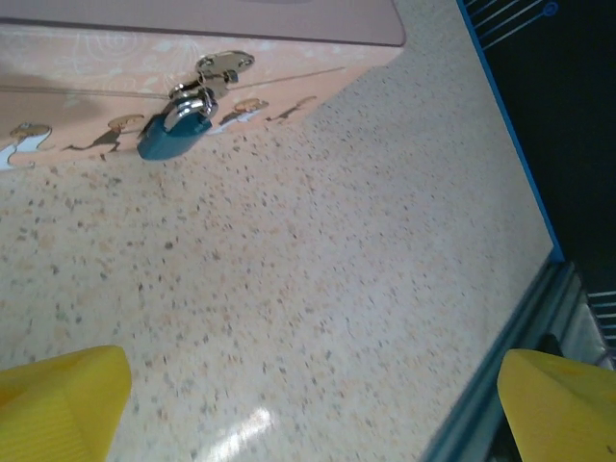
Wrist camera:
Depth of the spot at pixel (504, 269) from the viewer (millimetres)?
414 mm.
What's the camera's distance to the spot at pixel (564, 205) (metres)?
0.581 m.
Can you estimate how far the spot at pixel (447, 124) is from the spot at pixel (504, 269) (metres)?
0.173 m.
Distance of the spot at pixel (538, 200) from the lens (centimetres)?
58.4 cm.
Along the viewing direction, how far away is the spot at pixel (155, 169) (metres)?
0.179 m.
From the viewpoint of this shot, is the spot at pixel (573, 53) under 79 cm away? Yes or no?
Yes.
